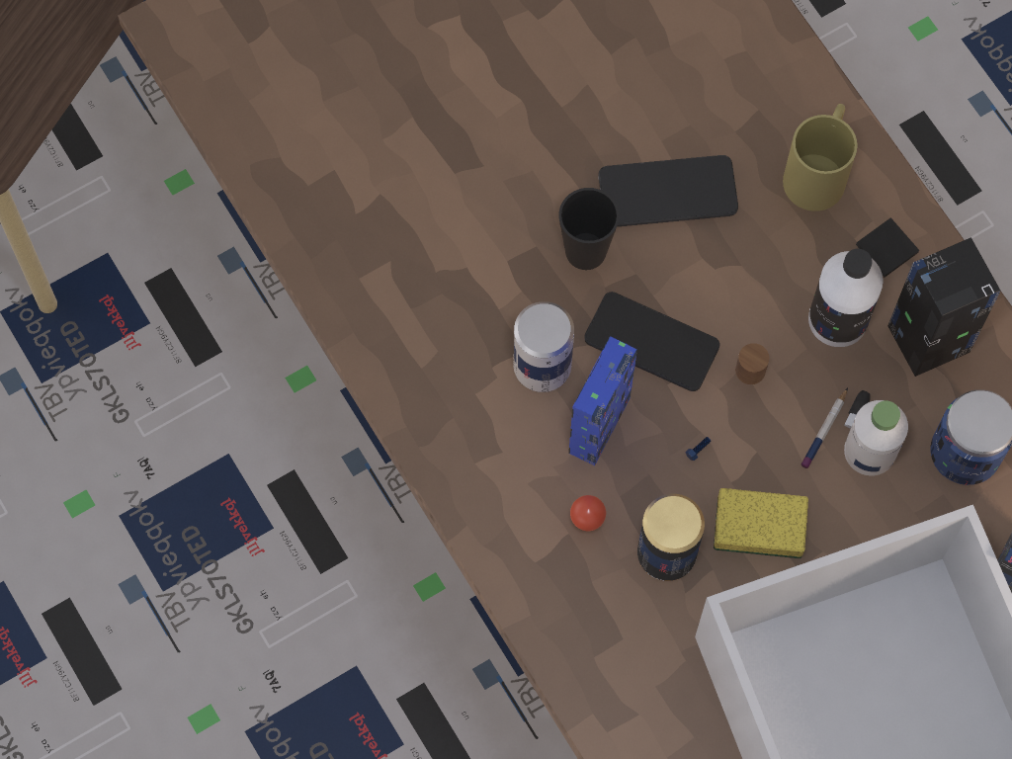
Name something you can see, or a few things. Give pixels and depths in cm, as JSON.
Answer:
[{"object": "cup", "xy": [588, 226], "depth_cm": 304.1}, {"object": "sponge", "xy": [761, 523], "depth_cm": 291.2}]

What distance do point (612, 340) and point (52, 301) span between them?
4.170 feet

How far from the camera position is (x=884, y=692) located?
9.442 feet

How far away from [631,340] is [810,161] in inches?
12.23

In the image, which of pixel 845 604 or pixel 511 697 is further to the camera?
pixel 511 697

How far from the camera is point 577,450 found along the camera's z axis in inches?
115.89

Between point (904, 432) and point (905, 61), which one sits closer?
point (904, 432)

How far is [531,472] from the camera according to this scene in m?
2.963

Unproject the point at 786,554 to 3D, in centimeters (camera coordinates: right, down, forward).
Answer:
(31.0, 19.4, 292.1)

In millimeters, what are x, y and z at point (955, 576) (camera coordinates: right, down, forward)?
(493, 217, 2901)

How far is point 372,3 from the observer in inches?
124.33

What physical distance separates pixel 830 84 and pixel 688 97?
17.0 cm

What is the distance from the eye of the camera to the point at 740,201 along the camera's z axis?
3074mm

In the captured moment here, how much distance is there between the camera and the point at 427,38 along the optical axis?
3.143m

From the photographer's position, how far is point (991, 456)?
286.9cm

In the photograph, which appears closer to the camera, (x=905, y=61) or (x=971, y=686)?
(x=971, y=686)

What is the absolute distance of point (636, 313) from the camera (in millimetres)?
3018

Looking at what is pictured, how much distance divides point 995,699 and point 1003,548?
17.3 cm
